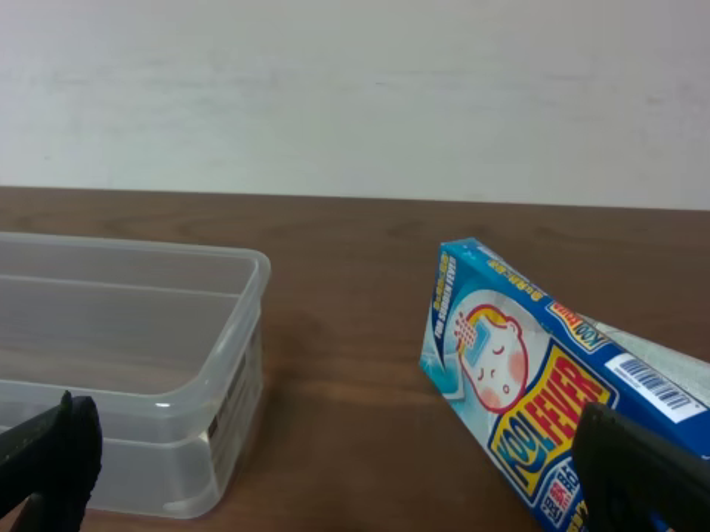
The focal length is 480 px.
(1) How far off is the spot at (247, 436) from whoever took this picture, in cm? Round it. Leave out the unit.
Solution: 29
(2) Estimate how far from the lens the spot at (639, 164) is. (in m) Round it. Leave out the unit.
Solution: 0.57
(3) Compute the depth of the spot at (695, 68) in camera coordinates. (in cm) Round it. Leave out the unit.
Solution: 51
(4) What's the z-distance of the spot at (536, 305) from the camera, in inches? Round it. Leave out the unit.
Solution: 10
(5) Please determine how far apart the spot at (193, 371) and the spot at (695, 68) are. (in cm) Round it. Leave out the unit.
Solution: 58
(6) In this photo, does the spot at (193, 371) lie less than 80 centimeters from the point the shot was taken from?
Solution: Yes.
